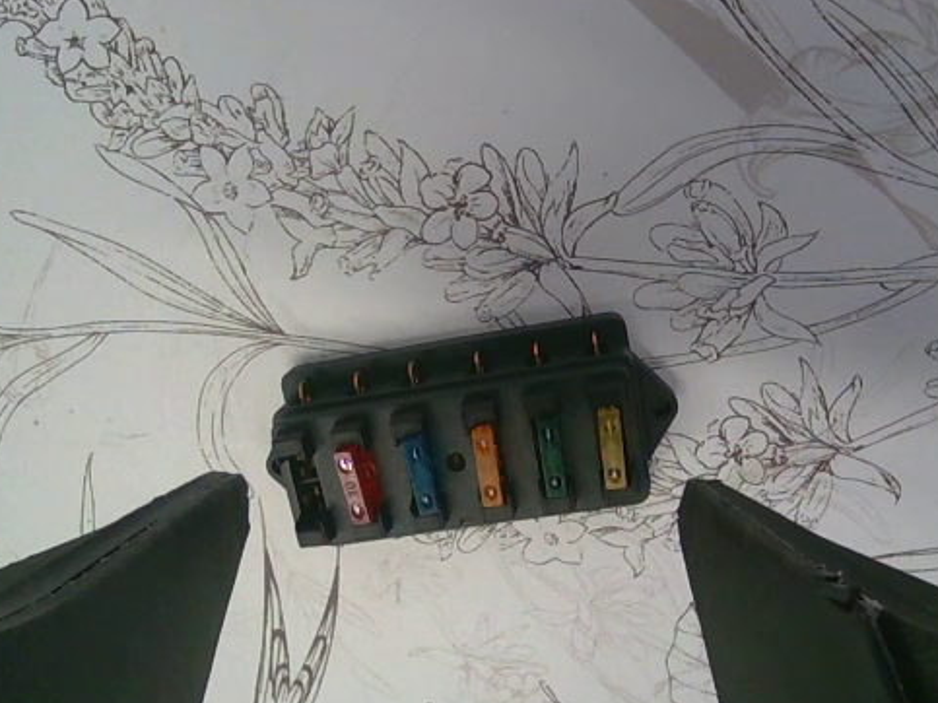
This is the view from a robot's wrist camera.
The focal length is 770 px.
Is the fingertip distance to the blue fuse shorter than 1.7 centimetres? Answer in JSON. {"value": false}
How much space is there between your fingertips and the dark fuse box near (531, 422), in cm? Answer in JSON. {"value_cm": 4.0}
